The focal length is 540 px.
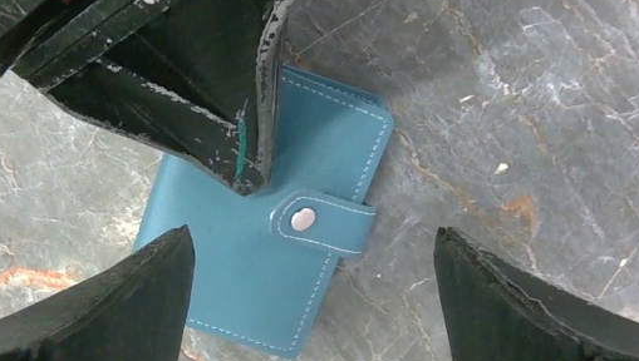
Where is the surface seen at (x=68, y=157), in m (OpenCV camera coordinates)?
(-0.098, -0.009, 0.211)

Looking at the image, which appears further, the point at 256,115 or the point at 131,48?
the point at 256,115

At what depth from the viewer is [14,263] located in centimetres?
21.6

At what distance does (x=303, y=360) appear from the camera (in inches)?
9.21

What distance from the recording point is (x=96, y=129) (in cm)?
21.0

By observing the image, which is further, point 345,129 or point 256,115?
point 345,129

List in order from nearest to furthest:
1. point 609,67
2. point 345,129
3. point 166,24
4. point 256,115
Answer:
point 166,24 < point 256,115 < point 345,129 < point 609,67

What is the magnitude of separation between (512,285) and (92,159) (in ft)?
0.556

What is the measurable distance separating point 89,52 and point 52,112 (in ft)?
0.309

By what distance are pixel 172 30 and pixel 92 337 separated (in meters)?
0.085

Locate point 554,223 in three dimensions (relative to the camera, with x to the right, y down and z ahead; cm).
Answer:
(10.1, 1.9, 23.3)

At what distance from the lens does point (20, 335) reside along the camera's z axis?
0.249 ft

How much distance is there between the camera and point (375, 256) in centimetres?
22.9

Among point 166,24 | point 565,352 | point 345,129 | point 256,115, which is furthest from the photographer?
point 345,129

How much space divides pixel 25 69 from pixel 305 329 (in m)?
0.134

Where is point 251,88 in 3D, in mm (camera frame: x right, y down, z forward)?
(-19, -26, 152)

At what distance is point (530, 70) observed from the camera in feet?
0.725

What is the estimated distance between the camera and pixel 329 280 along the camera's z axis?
20.9 centimetres

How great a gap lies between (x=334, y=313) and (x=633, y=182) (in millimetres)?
141

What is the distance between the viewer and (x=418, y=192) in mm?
226

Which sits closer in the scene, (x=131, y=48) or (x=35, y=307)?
(x=35, y=307)

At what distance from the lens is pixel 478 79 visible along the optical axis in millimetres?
220

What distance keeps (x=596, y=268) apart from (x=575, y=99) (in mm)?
76
